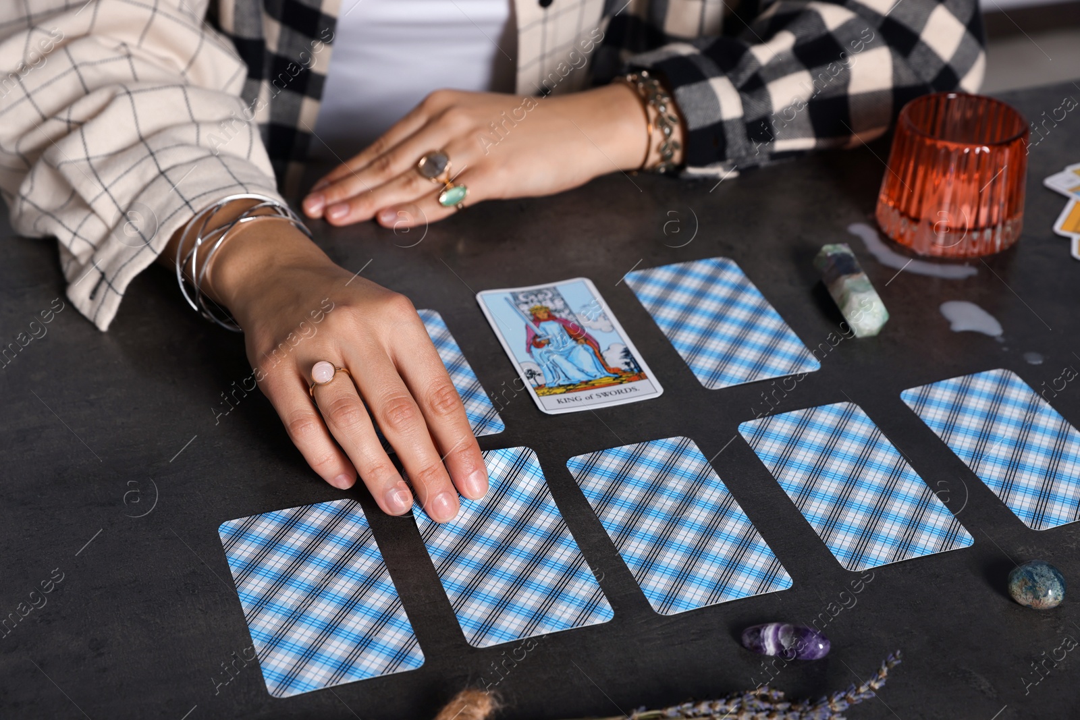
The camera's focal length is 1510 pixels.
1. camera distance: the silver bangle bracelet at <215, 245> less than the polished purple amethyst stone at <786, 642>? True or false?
false
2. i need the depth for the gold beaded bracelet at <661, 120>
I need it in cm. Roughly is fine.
88 cm
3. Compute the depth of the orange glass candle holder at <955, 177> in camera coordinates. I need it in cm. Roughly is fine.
79 cm
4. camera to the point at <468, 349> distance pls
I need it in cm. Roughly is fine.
76 cm
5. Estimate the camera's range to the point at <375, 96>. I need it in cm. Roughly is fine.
103 cm
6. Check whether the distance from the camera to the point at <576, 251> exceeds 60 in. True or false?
false
